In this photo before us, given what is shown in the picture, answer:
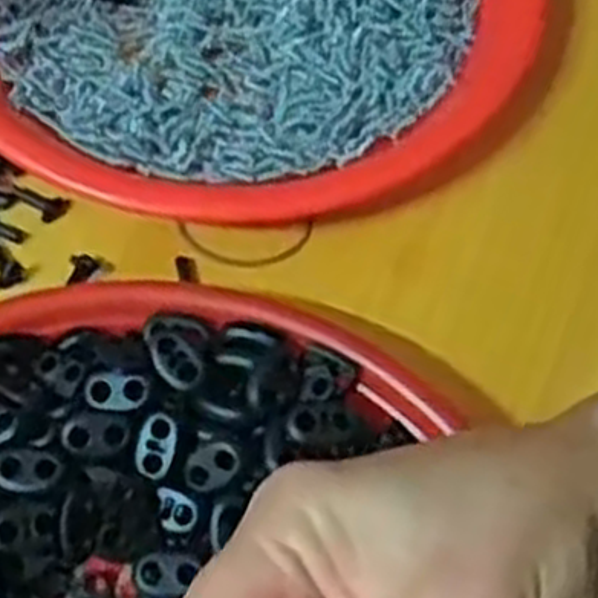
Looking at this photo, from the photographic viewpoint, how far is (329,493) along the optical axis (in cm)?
26.2

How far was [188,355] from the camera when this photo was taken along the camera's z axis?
1.129 ft

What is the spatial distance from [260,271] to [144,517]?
3.91 inches

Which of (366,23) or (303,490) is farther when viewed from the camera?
(366,23)

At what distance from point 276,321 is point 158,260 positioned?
59 millimetres

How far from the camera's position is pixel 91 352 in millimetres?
347

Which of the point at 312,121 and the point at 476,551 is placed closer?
the point at 476,551

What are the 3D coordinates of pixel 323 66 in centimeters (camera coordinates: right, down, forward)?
(0.8, -8.3, 41.8)

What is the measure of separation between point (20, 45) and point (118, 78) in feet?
0.131

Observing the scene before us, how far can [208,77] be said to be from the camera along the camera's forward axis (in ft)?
1.389

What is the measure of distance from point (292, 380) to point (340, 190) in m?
0.082

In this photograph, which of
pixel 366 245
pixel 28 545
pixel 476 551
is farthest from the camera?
pixel 366 245

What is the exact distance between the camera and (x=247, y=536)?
0.852 feet

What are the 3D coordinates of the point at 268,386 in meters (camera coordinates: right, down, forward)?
(-0.009, 0.025, 0.338)

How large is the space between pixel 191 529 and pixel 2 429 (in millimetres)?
62

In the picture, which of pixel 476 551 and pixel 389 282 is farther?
pixel 389 282

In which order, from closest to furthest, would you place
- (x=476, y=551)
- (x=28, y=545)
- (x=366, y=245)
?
(x=476, y=551), (x=28, y=545), (x=366, y=245)

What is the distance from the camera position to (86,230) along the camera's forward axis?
1.297 ft

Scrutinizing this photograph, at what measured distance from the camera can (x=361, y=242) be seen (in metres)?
0.399

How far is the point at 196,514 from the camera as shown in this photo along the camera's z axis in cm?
33.7

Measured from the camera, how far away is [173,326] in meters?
0.353

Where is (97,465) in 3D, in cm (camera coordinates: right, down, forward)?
(-5.8, 4.8, 33.7)

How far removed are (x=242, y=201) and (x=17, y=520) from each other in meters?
0.126
